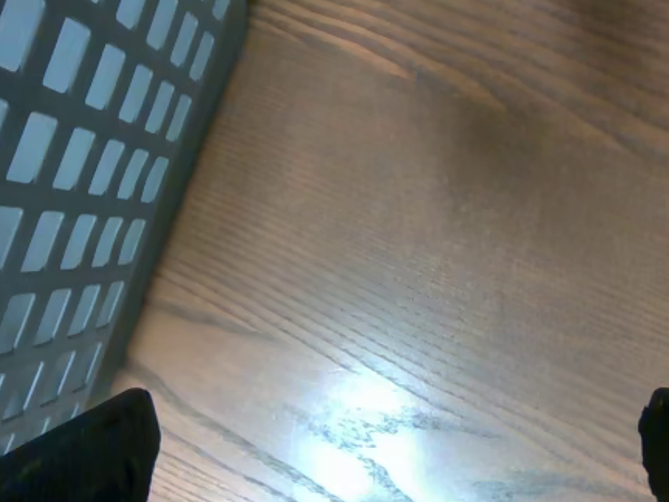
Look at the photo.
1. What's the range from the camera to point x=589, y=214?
27.7 centimetres
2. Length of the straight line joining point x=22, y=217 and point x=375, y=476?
22.8 centimetres
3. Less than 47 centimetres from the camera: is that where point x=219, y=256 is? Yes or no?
Yes
